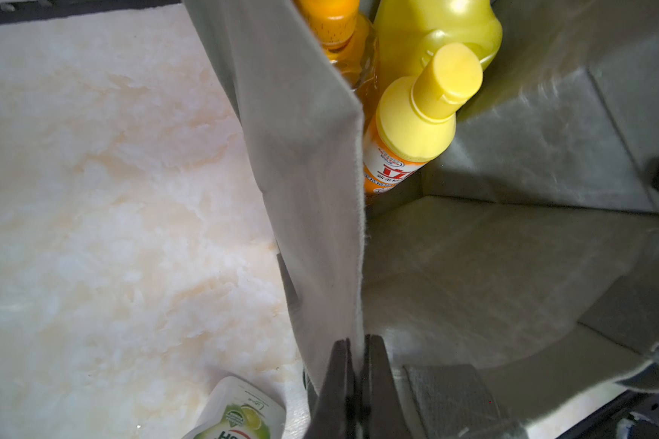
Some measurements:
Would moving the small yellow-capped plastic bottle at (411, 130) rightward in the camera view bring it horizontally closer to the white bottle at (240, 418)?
No
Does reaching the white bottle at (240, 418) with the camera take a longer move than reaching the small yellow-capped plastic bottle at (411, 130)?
Yes
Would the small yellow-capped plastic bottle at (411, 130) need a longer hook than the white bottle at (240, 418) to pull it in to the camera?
No
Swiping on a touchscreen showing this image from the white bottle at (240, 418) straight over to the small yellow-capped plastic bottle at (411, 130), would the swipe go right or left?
Right
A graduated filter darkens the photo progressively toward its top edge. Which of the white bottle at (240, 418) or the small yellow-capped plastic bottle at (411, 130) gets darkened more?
The small yellow-capped plastic bottle
